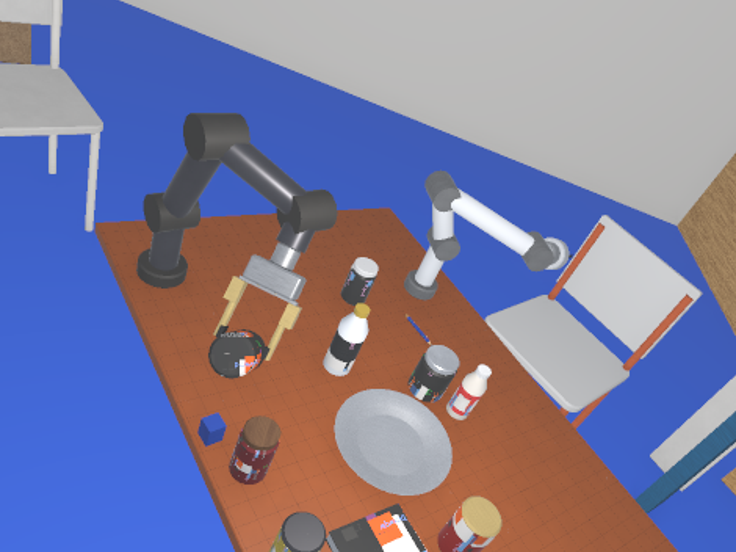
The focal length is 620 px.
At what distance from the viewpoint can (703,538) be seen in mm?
2295

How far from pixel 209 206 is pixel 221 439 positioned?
6.267 feet

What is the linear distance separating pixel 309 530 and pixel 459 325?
0.788 metres

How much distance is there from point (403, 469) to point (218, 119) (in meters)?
0.702

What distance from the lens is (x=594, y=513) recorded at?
1227 millimetres

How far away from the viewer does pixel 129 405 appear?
1.929m

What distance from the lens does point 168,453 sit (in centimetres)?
184.6

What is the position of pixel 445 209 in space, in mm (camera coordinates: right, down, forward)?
(176, -150, 1395)

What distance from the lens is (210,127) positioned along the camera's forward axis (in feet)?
3.314

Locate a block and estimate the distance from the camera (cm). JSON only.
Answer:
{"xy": [212, 428], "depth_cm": 103.9}

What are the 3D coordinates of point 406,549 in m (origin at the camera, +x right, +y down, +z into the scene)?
(0.064, 0.456, 1.006)

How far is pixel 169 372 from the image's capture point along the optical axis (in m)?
1.150

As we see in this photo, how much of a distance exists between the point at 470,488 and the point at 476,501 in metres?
0.159

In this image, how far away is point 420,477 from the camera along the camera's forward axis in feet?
3.746

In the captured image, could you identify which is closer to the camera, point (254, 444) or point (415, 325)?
point (254, 444)

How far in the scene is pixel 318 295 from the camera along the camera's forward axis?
1.454m

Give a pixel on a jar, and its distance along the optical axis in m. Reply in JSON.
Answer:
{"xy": [434, 374], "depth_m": 1.252}
